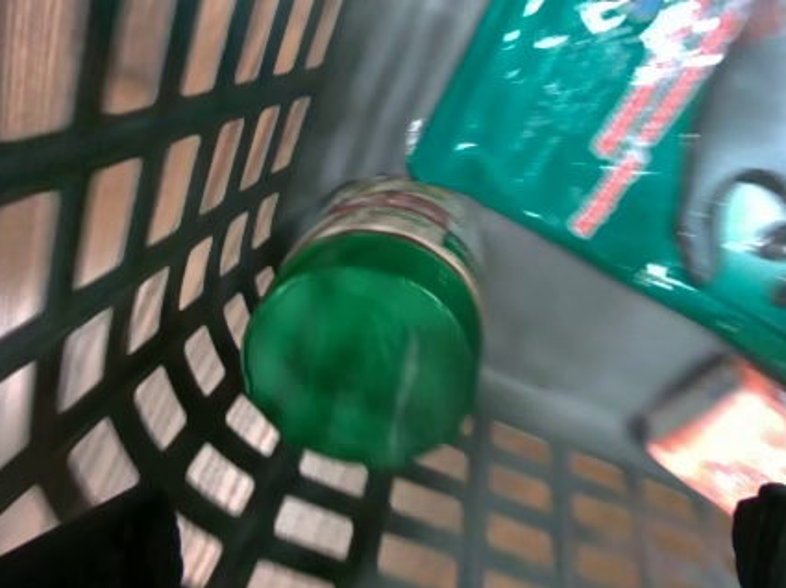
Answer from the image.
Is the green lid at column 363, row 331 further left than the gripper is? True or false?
true
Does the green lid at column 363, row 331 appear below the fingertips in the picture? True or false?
false
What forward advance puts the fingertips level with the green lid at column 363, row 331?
66 millimetres
